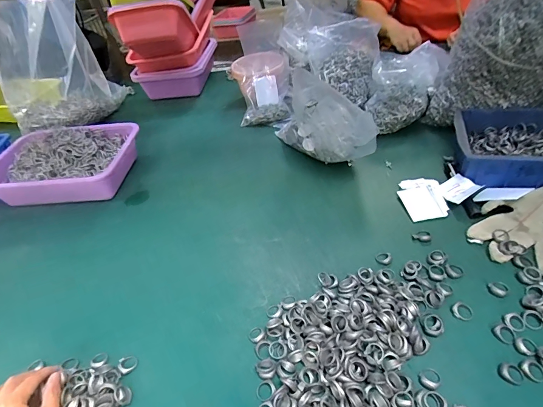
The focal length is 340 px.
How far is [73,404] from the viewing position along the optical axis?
1.296 ft

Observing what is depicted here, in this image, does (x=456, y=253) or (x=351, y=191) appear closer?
(x=456, y=253)

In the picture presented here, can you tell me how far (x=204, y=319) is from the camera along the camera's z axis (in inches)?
19.34

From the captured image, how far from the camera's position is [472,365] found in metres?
0.398

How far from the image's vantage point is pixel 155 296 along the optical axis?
53.0 cm

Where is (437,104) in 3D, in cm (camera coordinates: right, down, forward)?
(39.6, -23.7, 81.6)

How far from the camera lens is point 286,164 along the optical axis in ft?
2.467

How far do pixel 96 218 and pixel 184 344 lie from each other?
1.186ft

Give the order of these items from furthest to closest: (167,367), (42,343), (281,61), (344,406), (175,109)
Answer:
1. (175,109)
2. (281,61)
3. (42,343)
4. (167,367)
5. (344,406)

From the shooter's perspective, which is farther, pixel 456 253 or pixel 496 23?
pixel 496 23

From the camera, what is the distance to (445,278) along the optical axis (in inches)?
19.05

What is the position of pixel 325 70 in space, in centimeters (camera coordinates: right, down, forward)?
(13.3, -32.7, 84.4)

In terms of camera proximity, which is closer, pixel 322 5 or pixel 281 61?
pixel 281 61

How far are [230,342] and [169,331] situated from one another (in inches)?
3.68

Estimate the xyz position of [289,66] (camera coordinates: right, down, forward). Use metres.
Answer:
(0.050, -0.380, 0.949)

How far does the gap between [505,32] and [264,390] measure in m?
0.770

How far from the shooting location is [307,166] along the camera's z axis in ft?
2.457

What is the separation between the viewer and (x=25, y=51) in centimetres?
88.7

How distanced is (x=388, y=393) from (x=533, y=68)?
66.7 centimetres

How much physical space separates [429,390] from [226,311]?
270 mm

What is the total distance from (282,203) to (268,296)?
0.210 metres

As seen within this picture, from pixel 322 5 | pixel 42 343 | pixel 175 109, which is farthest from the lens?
pixel 322 5

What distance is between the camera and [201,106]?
1.062m
